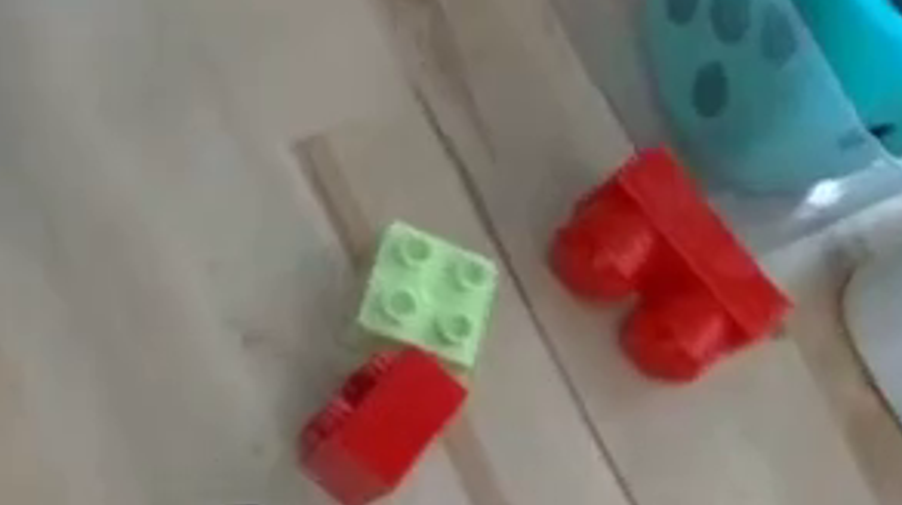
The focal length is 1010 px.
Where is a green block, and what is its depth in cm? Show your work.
Position in the image: (429, 290)
Edges: (369, 271), (487, 316)
Span in pixels = √((487 − 369)² + (316 − 271)²) = 126 px
Physical span ≈ 3.2 cm
Depth = focal length × physical span / span in pixels = 1010 × 3.2 / 126 = 25.7 cm
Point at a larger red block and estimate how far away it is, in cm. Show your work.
Position in the image: (648, 244)
Edges: (596, 191), (726, 351)
Span in pixels = √((726 − 596)² + (351 − 191)²) = 206 px
Physical span ≈ 5.9 cm
Depth = focal length × physical span / span in pixels = 1010 × 5.9 / 206 = 28.9 cm
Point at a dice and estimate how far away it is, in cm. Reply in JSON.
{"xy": [792, 90], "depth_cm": 26.2}
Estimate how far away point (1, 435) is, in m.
0.223
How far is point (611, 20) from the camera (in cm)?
32.1
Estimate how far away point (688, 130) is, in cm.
30.3
